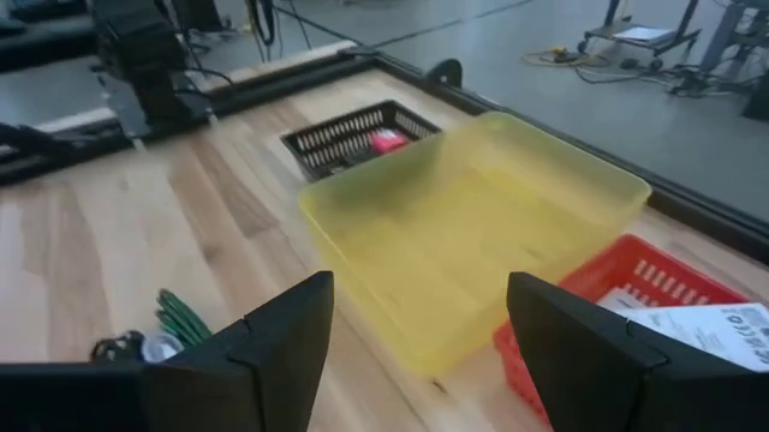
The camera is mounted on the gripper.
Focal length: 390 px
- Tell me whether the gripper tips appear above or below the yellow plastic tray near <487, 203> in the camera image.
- Below.
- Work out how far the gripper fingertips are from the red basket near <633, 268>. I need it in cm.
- 26.3 cm.
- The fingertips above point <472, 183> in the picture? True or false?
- False.
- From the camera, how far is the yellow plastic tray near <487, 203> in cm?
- 42.1 cm.
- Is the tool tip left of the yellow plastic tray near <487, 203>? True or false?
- True.
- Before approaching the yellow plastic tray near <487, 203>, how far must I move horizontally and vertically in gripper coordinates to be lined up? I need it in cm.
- 9.9 cm to the right, 7.7 cm down.
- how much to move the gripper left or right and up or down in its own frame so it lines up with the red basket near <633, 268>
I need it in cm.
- 18.1 cm to the right, 8.5 cm down.
